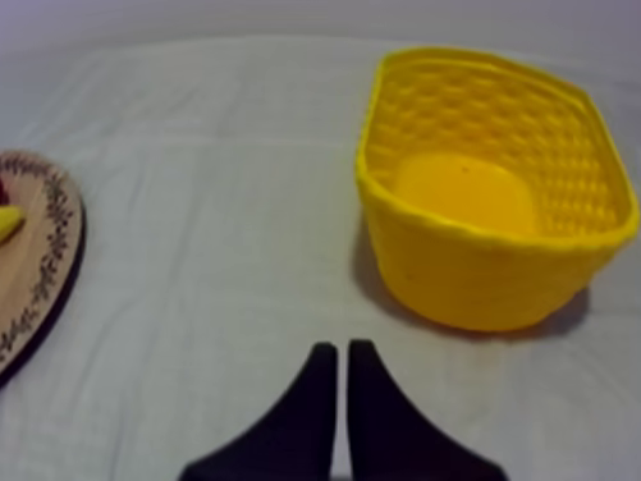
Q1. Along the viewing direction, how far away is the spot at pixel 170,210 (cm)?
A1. I'd estimate 38.8 centimeters.

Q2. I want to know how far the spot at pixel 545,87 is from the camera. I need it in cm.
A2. 37.8 centimeters from the camera.

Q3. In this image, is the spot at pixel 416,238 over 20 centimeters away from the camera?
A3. yes

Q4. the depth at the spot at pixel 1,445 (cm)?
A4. Its depth is about 24.2 centimeters.

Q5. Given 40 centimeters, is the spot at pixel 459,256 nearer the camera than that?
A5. yes

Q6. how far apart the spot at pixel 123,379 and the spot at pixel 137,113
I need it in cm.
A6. Approximately 30.2 centimeters.

